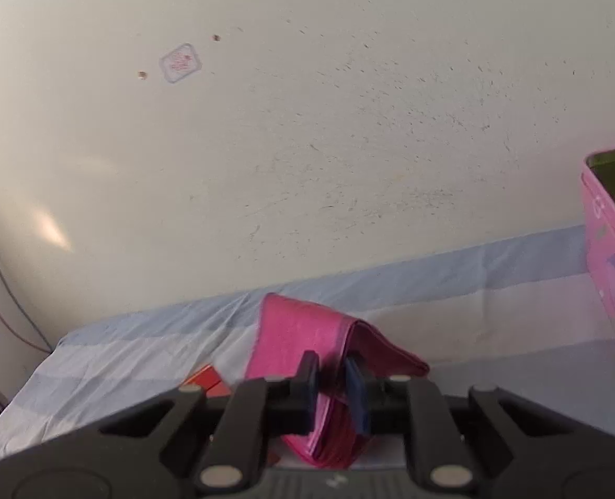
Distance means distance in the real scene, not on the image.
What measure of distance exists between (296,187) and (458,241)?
13.1 centimetres

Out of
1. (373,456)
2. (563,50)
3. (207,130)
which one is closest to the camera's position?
(373,456)

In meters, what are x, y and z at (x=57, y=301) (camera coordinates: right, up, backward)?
(-0.384, -0.073, -0.502)

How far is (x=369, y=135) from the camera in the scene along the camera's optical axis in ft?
0.847

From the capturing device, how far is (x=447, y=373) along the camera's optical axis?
0.588 ft

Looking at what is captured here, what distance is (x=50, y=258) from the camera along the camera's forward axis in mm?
449

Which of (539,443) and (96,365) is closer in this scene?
(539,443)

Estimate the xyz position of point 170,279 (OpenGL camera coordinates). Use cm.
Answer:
(-14.5, -3.0, -39.4)

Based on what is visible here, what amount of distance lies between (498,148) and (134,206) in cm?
32.0

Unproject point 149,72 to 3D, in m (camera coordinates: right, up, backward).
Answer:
(-0.129, 0.143, -0.273)

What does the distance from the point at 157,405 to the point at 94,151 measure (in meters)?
0.332

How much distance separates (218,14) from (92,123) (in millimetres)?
165

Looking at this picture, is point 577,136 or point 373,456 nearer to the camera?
point 373,456

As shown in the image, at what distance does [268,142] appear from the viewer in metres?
0.282

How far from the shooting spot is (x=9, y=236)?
458 mm

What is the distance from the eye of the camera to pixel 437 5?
0.197m

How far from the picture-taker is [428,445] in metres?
0.062

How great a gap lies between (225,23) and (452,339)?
0.834 feet

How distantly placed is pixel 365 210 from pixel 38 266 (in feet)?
1.551

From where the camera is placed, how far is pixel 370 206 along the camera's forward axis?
0.943ft

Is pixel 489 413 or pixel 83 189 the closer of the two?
pixel 489 413

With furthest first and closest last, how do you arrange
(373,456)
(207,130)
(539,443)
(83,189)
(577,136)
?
(83,189)
(207,130)
(577,136)
(373,456)
(539,443)

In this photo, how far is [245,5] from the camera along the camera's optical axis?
0.227m
